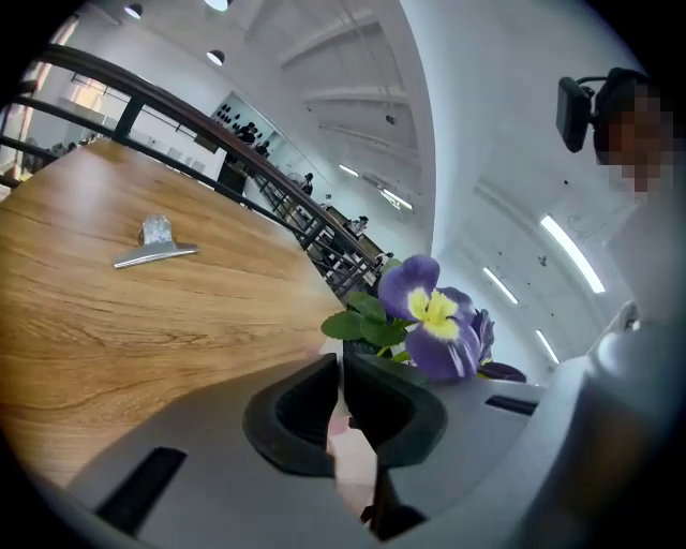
Q: Checking: how far is the spot at pixel (227, 214) from my camera right now? [m] Leave out the unit.
A: 0.48
Q: which one closer to camera, the spot at pixel (475, 176) or the dark railing at (268, 173)?
A: dark railing at (268, 173)
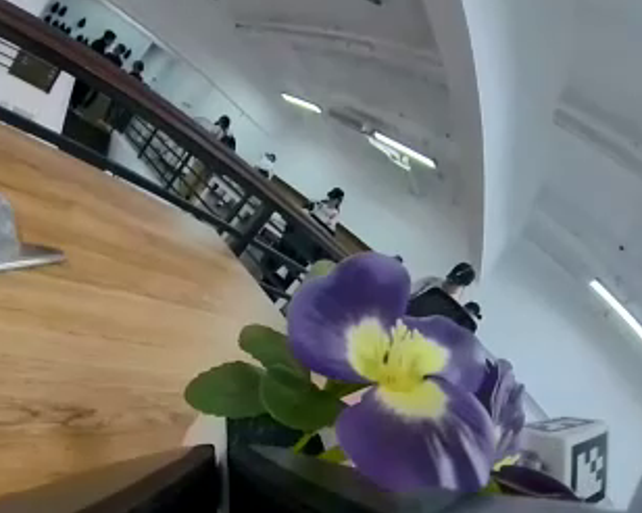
Q: Checking: how far is the spot at pixel (184, 374) from my camera right now? [m] Leave out the unit.
A: 0.29
Q: which one closer to camera, the spot at pixel (349, 136) or the spot at pixel (417, 299)?
A: spot at pixel (417, 299)
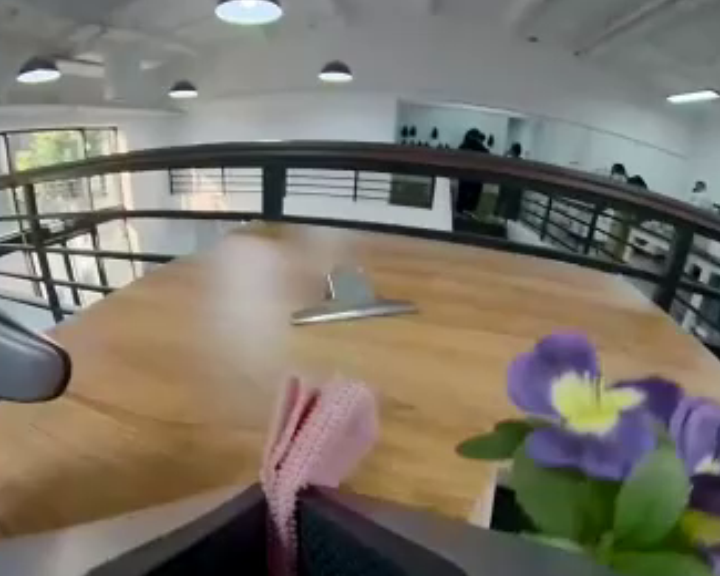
Q: Checking: how far is the cloth at (315, 426) from my camera right now? [m] Leave out the unit.
A: 0.10
Q: which one closer to camera, the spot at pixel (289, 360) or the spot at pixel (273, 309)?
A: spot at pixel (289, 360)
